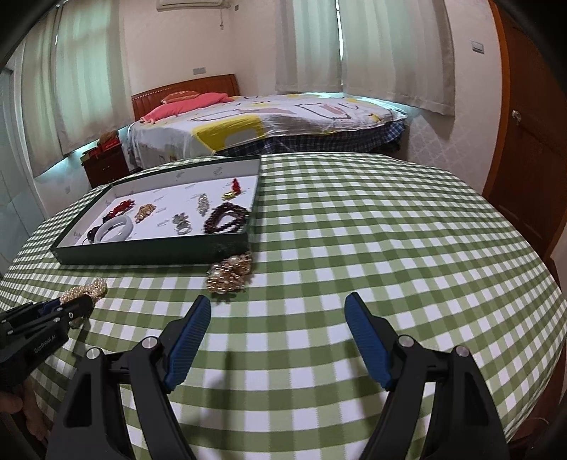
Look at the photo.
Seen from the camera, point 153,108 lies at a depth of 180.2 centimetres.
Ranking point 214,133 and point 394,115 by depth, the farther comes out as point 394,115.
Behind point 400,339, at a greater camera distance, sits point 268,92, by 196.9 centimetres.
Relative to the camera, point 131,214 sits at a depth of 29.7 centimetres.
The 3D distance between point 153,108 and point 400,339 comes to 272.7 centimetres.
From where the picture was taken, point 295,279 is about 18.1 centimetres away.
